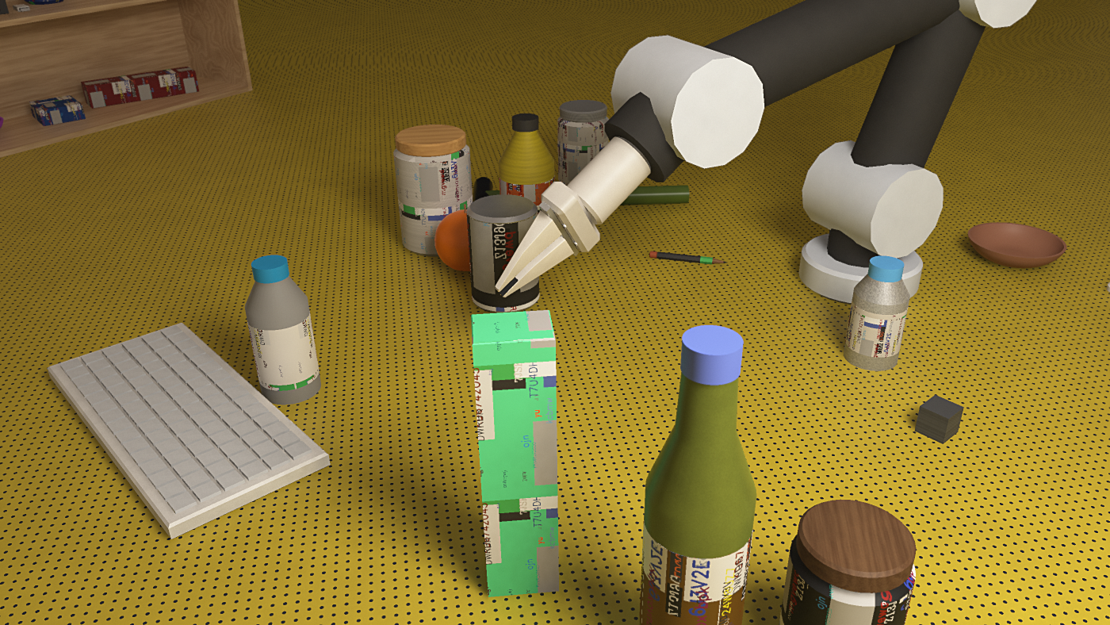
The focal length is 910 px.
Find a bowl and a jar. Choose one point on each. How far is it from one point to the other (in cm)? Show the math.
Bowl: pixel (1016, 244), depth ≈ 109.3 cm
Jar: pixel (430, 182), depth ≈ 104.6 cm
Gap in the image plane ≈ 70.3 cm
Depth gap = 109.3 - 104.6 = 4.7 cm
Total distance = √(gap in the image plane² + depth gap²) = √(70.3² + 4.7²) = 70.5 cm
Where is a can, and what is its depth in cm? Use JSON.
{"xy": [495, 249], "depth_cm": 92.6}
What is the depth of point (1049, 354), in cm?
87.8
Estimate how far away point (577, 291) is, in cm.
101.1
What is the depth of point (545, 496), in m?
0.574
